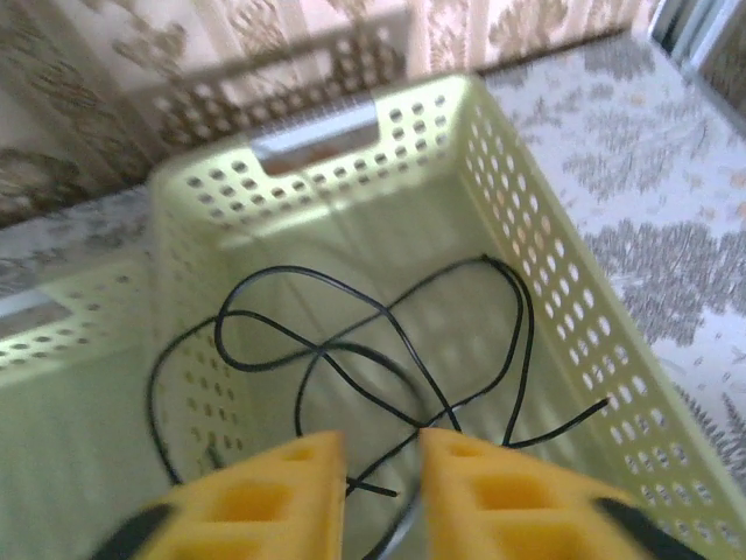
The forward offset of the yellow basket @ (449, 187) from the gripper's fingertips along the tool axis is 265 mm.
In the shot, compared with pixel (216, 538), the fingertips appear higher.
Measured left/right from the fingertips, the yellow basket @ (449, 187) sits 55 mm to the right.
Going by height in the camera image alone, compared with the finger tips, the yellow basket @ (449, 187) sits higher.
